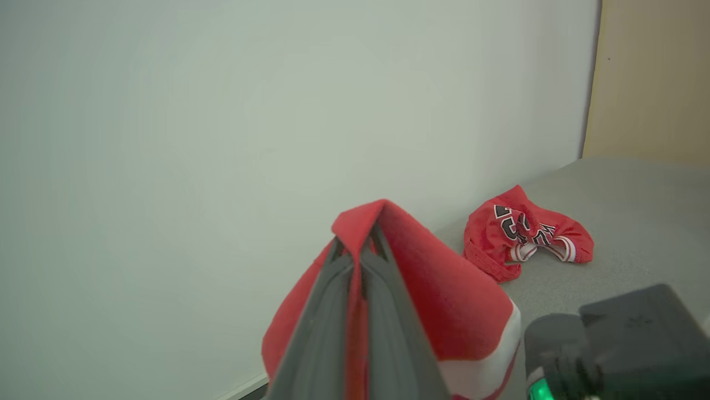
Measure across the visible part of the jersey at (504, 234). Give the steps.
True size ≈ 22.7 cm
Edges: (463, 245), (572, 219)
Size in pixels = √((572 - 463)² + (245 - 219)²) = 112 px
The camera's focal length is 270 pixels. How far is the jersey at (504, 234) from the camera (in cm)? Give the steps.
Depth = focal length × true size / size in pixels = 270 × 22.7 / 112 = 54.7 cm
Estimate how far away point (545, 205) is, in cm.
72.2
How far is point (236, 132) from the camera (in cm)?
50.9
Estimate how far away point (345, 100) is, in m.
0.609
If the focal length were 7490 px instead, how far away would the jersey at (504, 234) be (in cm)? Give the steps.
Depth = focal length × true size / size in pixels = 7490 × 22.7 / 112 = 1518.1 cm
